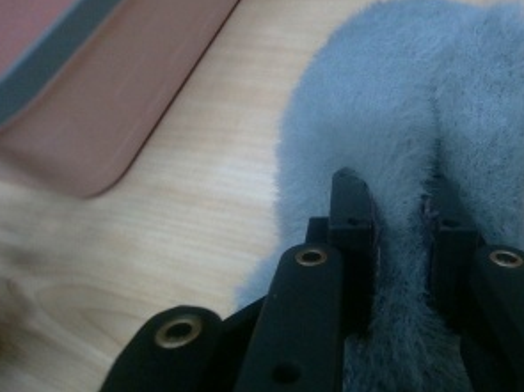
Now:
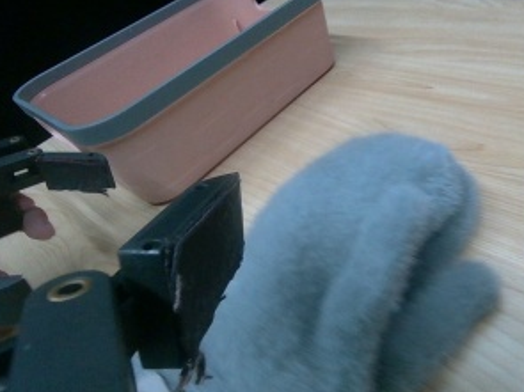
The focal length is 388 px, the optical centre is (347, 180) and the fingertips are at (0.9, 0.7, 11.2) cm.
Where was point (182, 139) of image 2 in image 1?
[100, 104]
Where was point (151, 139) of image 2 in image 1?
[59, 112]
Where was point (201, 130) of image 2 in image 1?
[122, 88]
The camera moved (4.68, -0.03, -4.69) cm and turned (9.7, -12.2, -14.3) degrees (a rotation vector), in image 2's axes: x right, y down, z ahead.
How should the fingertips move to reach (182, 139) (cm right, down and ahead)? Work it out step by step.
In image 1: (100, 104)
Lens distortion: small
With the camera's turn undone = (100, 104) rotated by (-9.7, 12.2, 14.3) degrees = (223, 132)
Shift in x = 223 − 182 = 41 px
Pixels from centre = 223 − 347 = -124 px
Depth = (focal length × move right − pixels from centre × move ahead) / shift = (388 × 4.68 − (-124) × (-4.69)) / 41 = (1815.84 − 581.56) / 41 = 1234.28 / 41 = 30.1 cm
Right of the camera ≈ -13.0 cm
Down from the camera ≈ -3.2 cm
From the fingertips = (right, down, depth) − fingertips = (-13.0, -3.2, 30.1) − (0.9, 0.7, 11.2) = (-13.9, -3.9, 18.9) cm
Between the fingers? no
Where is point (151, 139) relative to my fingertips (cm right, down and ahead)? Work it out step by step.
In image 1: (59, 112)
Lens distortion: small
With the camera's turn undone = (59, 112) rotated by (-9.7, 12.2, 14.3) degrees = (190, 132)
Shift in x = 190 − 151 = 39 px
Pixels from centre = 190 − 347 = -157 px
Depth = (focal length × move right − pixels from centre × move ahead) / shift = (388 × 4.68 − (-157) × (-4.69)) / 39 = (1815.84 − 736.33) / 39 = 1079.51 / 39 = 27.7 cm
Right of the camera = (x − centre x) × depth / focal length = (151 − 347) × 27.7 / 388 = -14.0 cm
Down from the camera = (y − centre y) × depth / focal length = (139 − 180) × 27.7 / 388 = -2.9 cm
From the fingertips = (right, down, depth) − fingertips = (-14.0, -2.9, 27.7) − (0.9, 0.7, 11.2) = (-14.9, -3.6, 16.5) cm
Between the fingers? no
